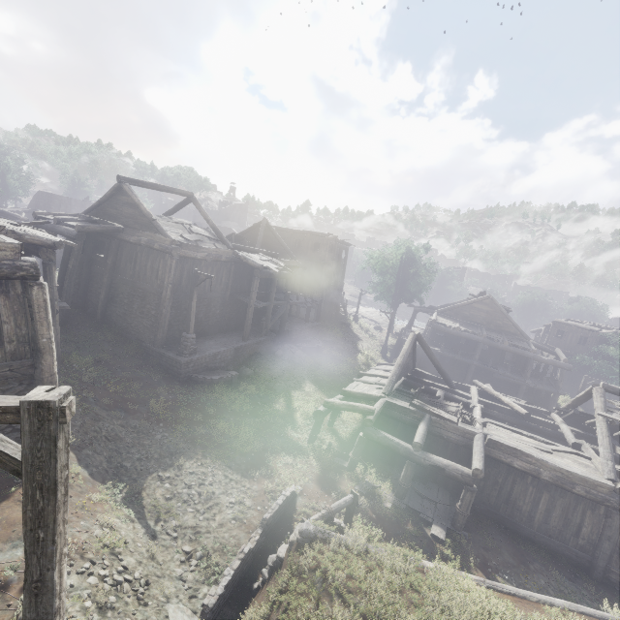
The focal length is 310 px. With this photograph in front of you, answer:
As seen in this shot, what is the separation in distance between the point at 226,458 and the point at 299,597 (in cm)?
733

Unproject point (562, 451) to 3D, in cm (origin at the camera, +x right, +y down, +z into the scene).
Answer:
(1133, 637, 1391)

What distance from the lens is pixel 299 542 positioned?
7.13 m

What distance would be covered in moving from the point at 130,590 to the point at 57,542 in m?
4.71

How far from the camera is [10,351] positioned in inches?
295

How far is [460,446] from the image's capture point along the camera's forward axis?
14.0 m

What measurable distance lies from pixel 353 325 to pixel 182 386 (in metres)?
26.9

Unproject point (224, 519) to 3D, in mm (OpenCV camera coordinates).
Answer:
(-2807, 6866, 10148)

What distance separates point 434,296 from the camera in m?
74.8

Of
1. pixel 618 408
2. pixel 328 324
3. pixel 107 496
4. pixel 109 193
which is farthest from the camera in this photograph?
pixel 328 324

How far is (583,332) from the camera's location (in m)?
32.4

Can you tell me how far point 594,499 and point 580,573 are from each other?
2.76 m

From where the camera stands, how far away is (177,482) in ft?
35.7

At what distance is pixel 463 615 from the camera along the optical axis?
5.70 meters

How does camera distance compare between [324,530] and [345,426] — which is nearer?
[324,530]

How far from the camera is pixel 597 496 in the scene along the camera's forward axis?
11.9 meters

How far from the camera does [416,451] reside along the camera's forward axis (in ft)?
42.4

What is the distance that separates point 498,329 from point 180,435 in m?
29.4

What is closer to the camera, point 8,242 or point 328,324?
point 8,242

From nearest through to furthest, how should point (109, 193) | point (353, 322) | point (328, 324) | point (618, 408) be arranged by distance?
1. point (618, 408)
2. point (109, 193)
3. point (328, 324)
4. point (353, 322)

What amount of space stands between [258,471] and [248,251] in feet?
55.0

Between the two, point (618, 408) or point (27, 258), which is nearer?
point (27, 258)

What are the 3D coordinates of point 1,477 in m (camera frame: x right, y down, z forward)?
(-7.39, 4.01, 7.43)
